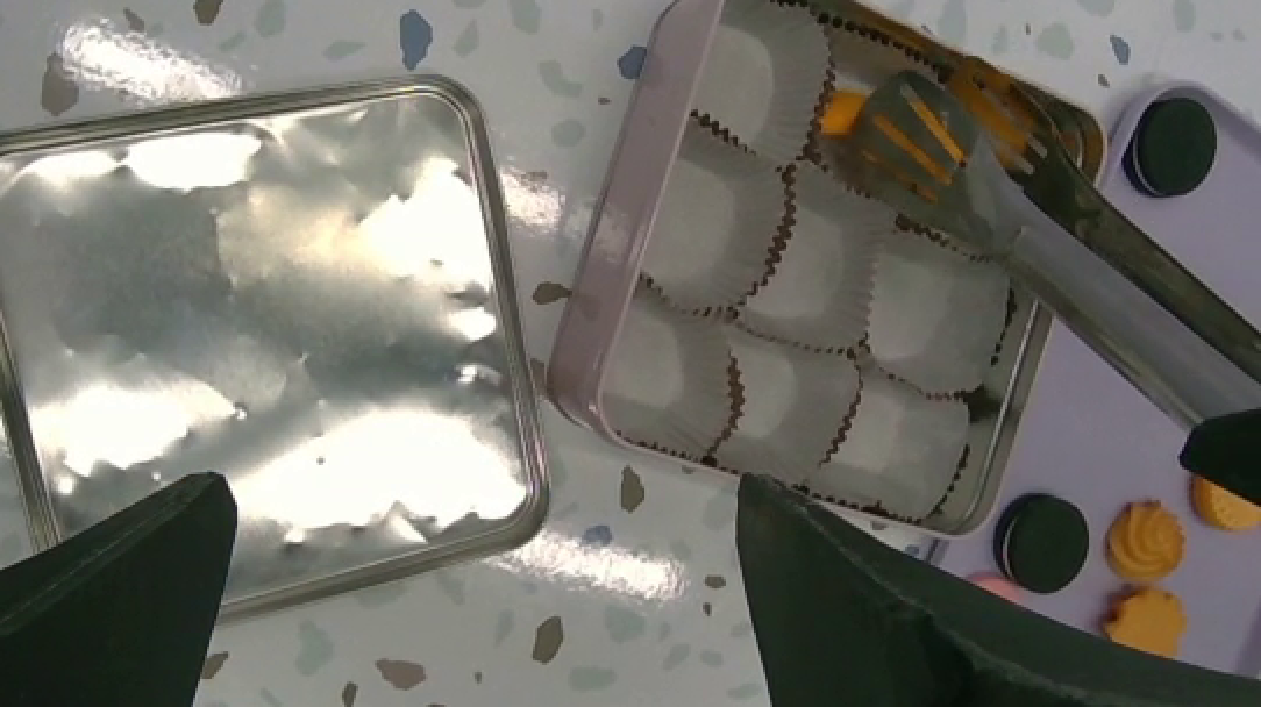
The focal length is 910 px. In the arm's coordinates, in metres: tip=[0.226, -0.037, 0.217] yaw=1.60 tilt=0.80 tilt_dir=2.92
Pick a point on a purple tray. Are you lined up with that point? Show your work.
Purple tray: at (1099, 450)
Where the gripper would land if it went straight down: (368, 370)
Error right in the picture ≈ 0.355 m
Error up in the picture ≈ -0.048 m
Picture right, in the arm's axes = (cos(yaw), sin(yaw)) = (cos(1.60), sin(1.60)) = (-0.029, 1.000)
Picture up, in the arm's axes = (-sin(yaw), cos(yaw)) = (-1.000, -0.029)
Move = error right × picture right + error up × picture up = 0.355 × (-0.029, 1.000) + (-0.048) × (-1.000, -0.029) = (0.038, 0.356) m
Goal = tip + move = (0.226, -0.037) + (0.038, 0.356) = (0.264, 0.319) m
Length of the move = √(0.038² + 0.356²) = 0.358 m
Lined up (within 0.02 m)? 0.358 ≥ 0.02, so no
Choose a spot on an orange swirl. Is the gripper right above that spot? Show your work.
Orange swirl: at (1145, 543)
Where the gripper would land if it went straight down: (368, 370)
Error right in the picture ≈ 0.375 m
Error up in the picture ≈ -0.094 m
Picture right, in the arm's axes = (cos(yaw), sin(yaw)) = (cos(1.60), sin(1.60)) = (-0.029, 1.000)
Picture up, in the arm's axes = (-sin(yaw), cos(yaw)) = (-1.000, -0.029)
Move = error right × picture right + error up × picture up = 0.375 × (-0.029, 1.000) + (-0.094) × (-1.000, -0.029) = (0.083, 0.378) m
Goal = tip + move = (0.226, -0.037) + (0.083, 0.378) = (0.309, 0.341) m
Length of the move = √(0.083² + 0.378²) = 0.387 m
Lined up (within 0.02 m)? 0.387 ≥ 0.02, so no
